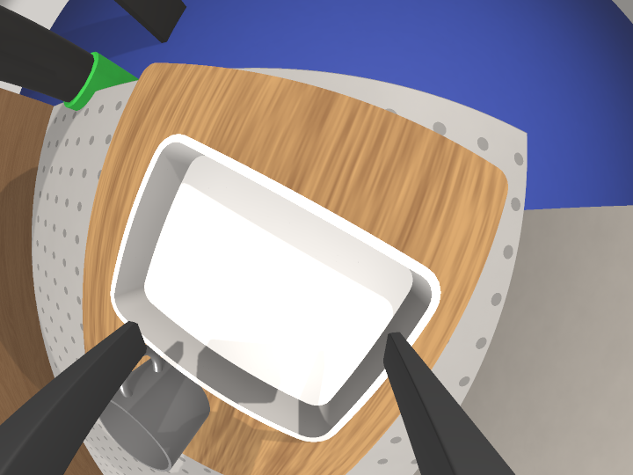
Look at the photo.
From the lens, the mug at <157, 412> is about 13.6 cm away.
The Euclidean distance from the mug at <157, 412> to the tray at <263, 291> measures 14.3 cm.
From the camera's viewpoint, the farther of pixel <173, 87> and pixel <458, 28> is pixel <458, 28>.
Between the tray at <263, 291> and pixel <45, 251>, the more distant from the lens is pixel <45, 251>.
